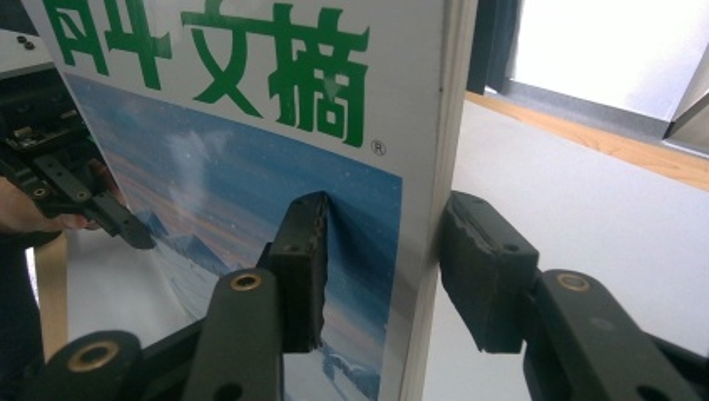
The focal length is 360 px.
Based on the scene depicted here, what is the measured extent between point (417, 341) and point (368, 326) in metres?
0.016

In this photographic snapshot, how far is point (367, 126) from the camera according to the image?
0.077 m

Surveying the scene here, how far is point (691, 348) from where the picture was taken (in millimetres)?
219

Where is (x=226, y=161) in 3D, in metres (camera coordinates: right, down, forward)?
(-0.043, -0.013, 0.122)

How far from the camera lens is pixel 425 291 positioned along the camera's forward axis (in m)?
0.092

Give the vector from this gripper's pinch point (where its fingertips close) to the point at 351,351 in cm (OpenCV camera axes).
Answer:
(-0.9, 4.7, 1.5)

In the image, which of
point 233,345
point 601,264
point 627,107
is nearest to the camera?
point 233,345

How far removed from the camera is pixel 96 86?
0.527 ft

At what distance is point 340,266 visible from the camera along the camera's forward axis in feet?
0.343

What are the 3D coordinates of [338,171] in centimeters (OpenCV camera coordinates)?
(-0.4, -0.7, 8.8)

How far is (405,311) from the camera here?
9.5 centimetres

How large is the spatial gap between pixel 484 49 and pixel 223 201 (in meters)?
1.506

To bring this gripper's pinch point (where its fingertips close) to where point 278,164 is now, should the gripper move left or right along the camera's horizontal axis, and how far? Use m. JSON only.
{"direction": "left", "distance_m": 0.029}

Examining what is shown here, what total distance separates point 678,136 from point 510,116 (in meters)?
1.503

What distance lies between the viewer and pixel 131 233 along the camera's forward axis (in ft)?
0.726

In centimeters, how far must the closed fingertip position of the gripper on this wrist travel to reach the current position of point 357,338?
4.1

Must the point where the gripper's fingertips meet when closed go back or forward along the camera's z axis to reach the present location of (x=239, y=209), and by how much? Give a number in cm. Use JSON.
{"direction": "forward", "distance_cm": 2.7}

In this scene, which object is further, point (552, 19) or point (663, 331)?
point (552, 19)

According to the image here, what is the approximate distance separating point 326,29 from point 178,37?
4.9cm

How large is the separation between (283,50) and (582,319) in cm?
7.7

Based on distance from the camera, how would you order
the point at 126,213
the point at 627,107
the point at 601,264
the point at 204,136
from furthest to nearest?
the point at 627,107 → the point at 601,264 → the point at 126,213 → the point at 204,136

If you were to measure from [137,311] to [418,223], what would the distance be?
289mm

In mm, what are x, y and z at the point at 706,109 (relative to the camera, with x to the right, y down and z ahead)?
(1568, -402, 1610)

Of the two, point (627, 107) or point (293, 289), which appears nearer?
point (293, 289)

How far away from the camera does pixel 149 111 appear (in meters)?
0.141

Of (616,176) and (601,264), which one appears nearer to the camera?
(601,264)

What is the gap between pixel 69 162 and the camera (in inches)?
9.65
